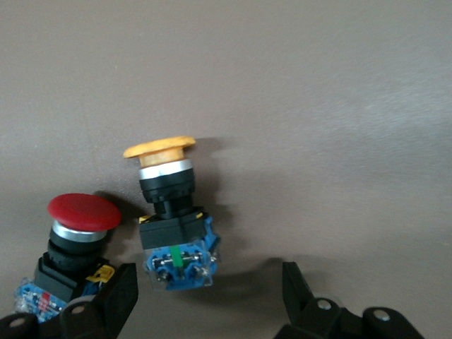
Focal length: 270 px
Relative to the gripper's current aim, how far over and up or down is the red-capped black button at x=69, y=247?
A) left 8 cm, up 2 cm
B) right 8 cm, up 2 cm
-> A) left 8 cm, up 2 cm
